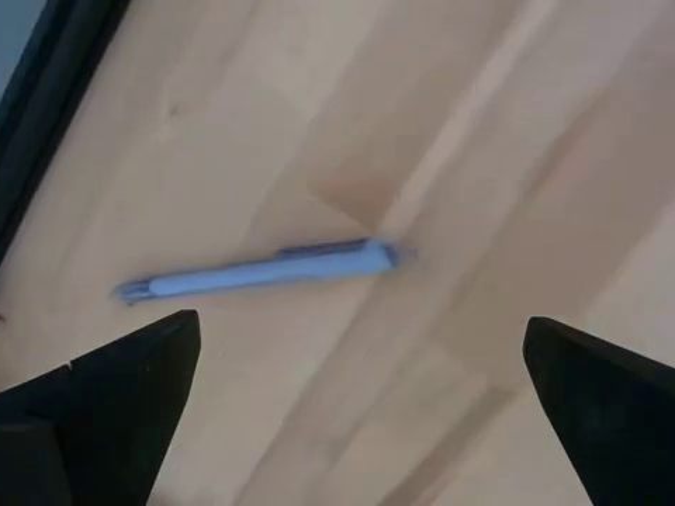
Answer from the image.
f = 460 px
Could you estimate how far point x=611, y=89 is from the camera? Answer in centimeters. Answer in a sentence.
It's 18.4 cm away.

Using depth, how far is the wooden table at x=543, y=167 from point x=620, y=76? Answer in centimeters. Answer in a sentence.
They're about 4.5 cm apart.

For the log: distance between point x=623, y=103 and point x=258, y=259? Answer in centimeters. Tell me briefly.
Approximately 16.3 cm.

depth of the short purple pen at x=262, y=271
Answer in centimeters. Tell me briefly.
20.3 cm or so.

